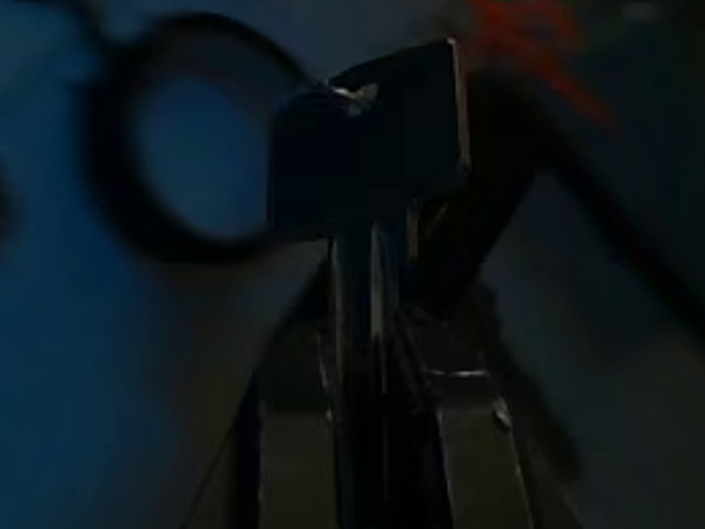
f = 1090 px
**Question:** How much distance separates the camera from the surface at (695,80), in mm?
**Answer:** 249 millimeters

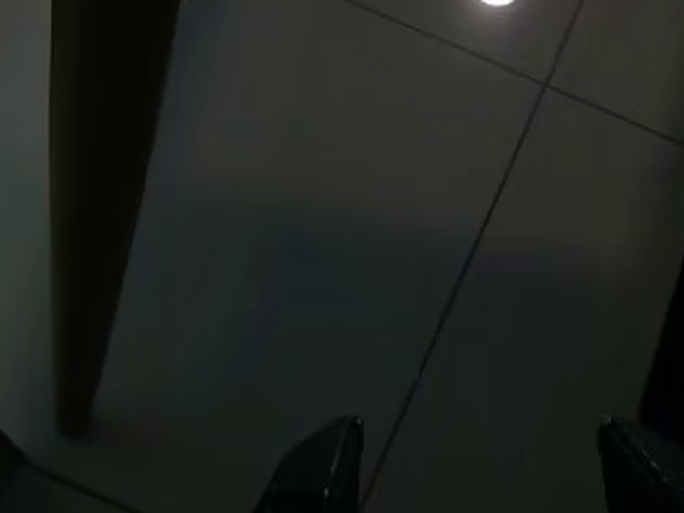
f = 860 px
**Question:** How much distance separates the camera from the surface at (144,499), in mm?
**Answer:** 738 millimeters

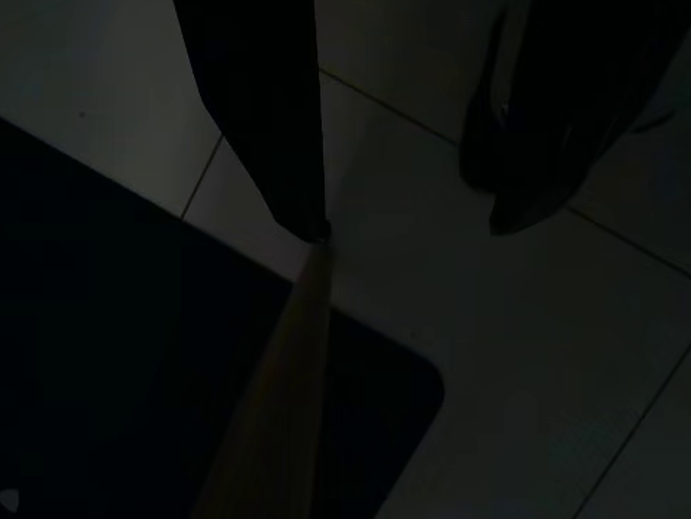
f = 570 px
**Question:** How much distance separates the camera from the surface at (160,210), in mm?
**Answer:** 721 millimeters

